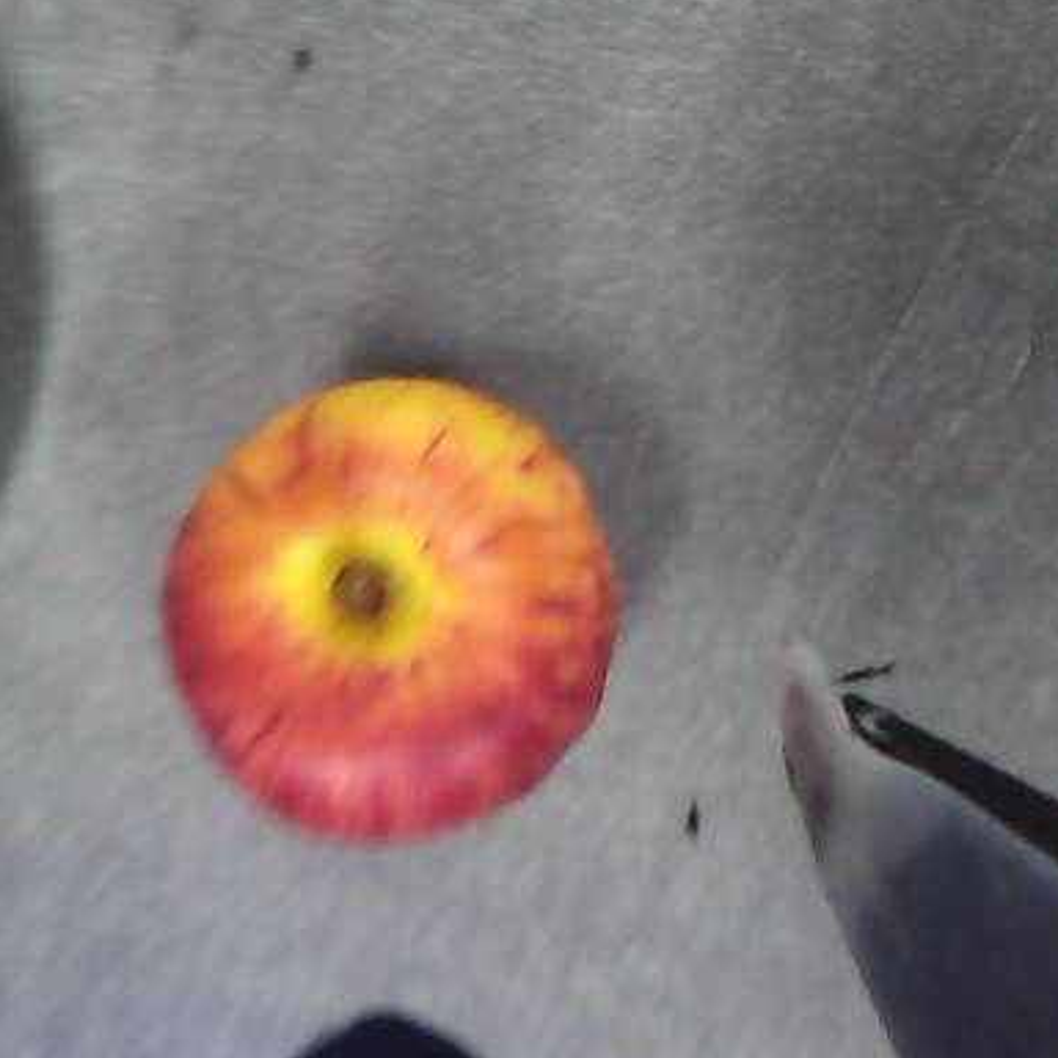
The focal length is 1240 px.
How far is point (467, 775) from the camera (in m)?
0.17
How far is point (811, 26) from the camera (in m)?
0.25
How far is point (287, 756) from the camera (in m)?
0.17
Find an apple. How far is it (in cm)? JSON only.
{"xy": [389, 604], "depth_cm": 17.4}
